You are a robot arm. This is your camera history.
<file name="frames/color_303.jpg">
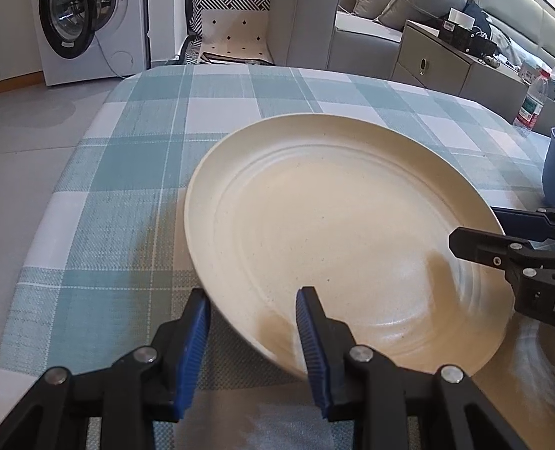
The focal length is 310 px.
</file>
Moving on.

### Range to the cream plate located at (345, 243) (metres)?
0.178 m.

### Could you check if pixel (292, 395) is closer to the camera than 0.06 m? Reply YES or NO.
NO.

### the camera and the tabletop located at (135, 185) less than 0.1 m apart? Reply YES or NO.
NO.

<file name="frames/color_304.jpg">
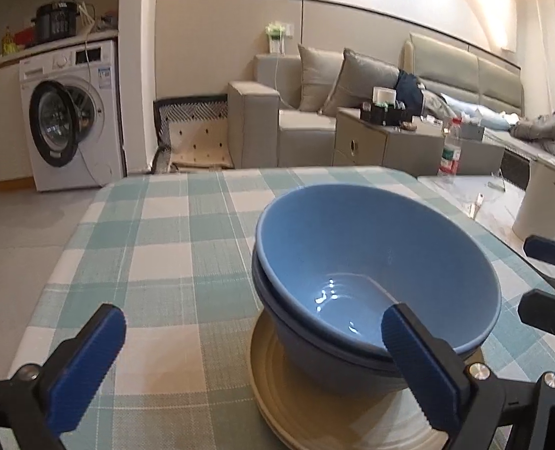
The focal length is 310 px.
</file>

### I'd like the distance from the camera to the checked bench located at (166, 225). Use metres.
0.426 m.

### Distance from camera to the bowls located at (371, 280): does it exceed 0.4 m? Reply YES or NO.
NO.

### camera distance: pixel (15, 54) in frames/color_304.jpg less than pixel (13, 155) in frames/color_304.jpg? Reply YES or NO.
YES.

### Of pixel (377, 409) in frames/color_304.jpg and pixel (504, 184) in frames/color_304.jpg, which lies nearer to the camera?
Pixel (377, 409) in frames/color_304.jpg.

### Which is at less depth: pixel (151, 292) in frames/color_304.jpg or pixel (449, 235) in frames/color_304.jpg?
Pixel (449, 235) in frames/color_304.jpg.

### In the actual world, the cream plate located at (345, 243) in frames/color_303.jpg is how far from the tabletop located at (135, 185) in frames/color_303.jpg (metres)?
0.159 m.

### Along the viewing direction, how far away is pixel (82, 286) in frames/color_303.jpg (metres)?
0.155 m.

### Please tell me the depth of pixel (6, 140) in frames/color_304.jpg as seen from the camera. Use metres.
1.303 m.

